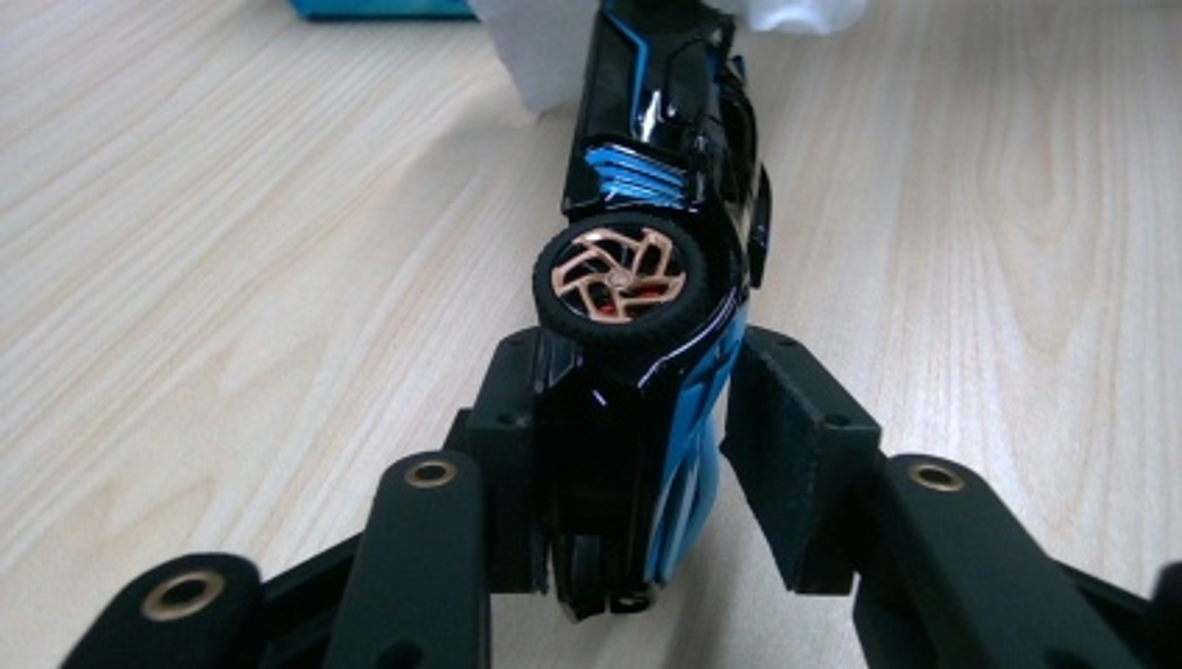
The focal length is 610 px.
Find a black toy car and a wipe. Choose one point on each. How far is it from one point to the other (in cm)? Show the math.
Black toy car: at (650, 268), depth ≈ 8.0 cm
Wipe: at (539, 29), depth ≈ 16.9 cm
Gap across the image ≈ 8.0 cm
Depth gap = 16.9 - 8.0 = 8.9 cm
Total distance = √(gap across the image² + depth gap²) = √(8.0² + 8.9²) = 12.0 cm
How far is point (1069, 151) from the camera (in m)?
0.178
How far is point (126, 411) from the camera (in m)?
0.148
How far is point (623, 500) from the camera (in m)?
0.079
